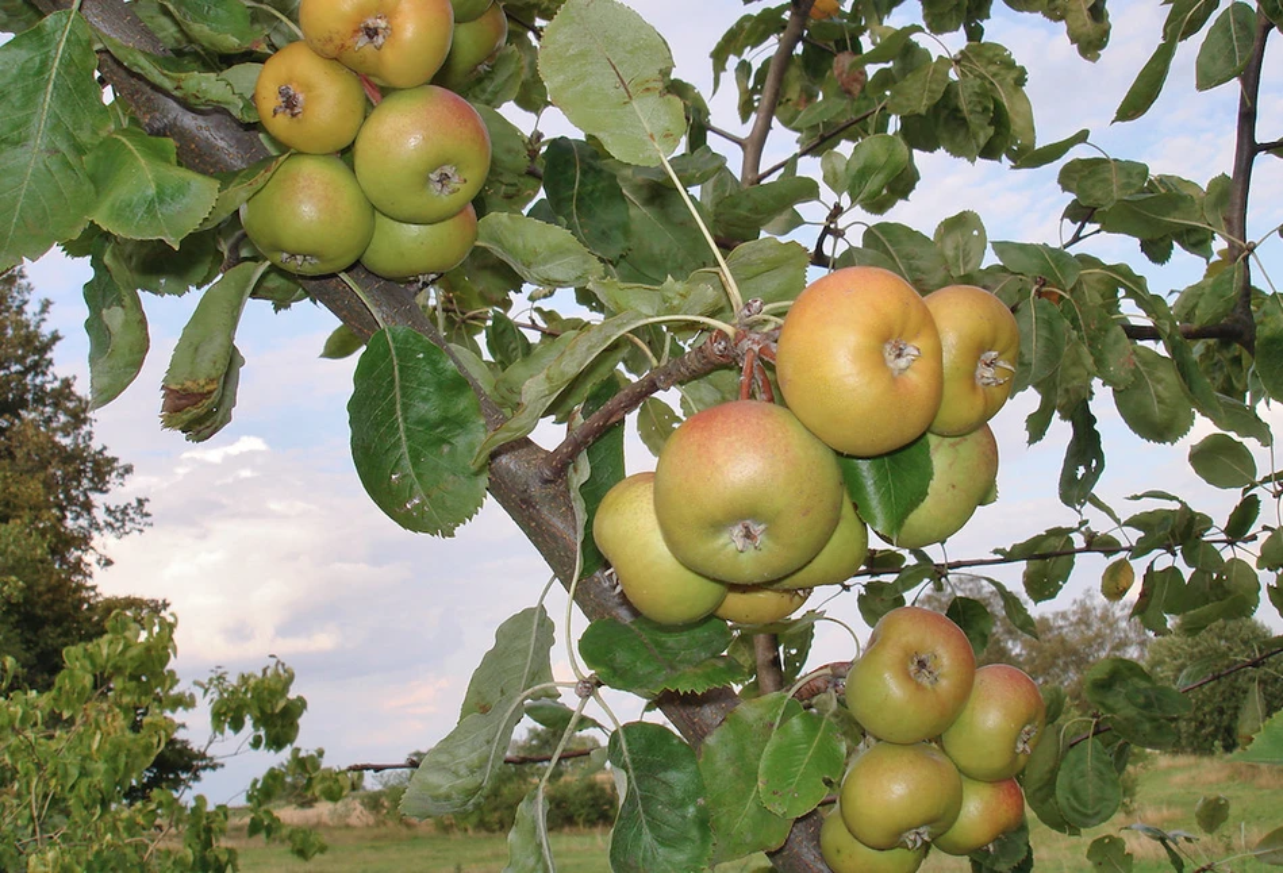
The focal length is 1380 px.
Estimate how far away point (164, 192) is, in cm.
46.0
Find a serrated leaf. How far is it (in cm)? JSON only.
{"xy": [484, 719], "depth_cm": 51.6}
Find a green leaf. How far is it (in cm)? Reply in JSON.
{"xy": [415, 433], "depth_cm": 49.4}
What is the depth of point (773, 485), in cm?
39.8
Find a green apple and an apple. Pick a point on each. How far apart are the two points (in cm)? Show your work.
Green apple: pixel (746, 492), depth ≈ 39.7 cm
Apple: pixel (861, 361), depth ≈ 39.1 cm
Gap across the image ≈ 4.9 cm
Depth gap = 39.7 - 39.1 = 0.6 cm
Total distance = sqrt(gap across the image^2 + depth gap^2) = sqrt(4.9^2 + 0.6^2) = 4.9 cm
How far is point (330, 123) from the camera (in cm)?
50.4
